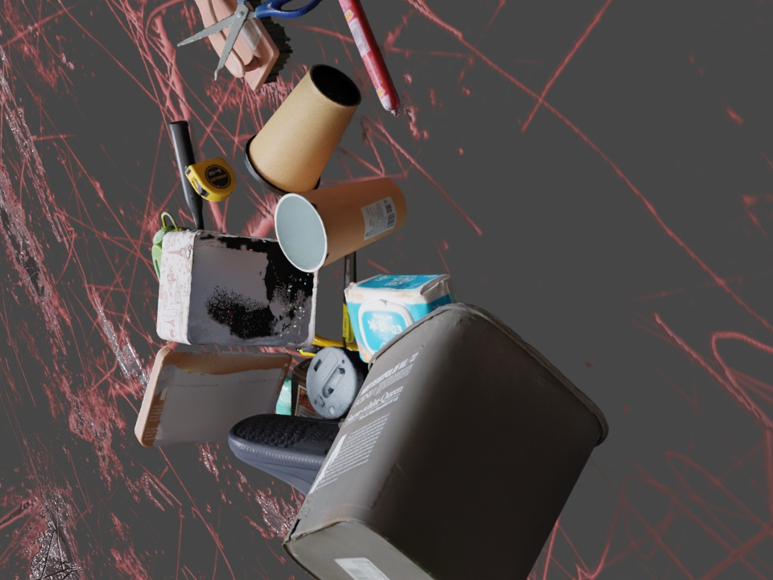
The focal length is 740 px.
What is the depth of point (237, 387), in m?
0.827
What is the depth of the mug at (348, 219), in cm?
74.4
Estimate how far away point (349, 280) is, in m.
0.858
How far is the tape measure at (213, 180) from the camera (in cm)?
96.9
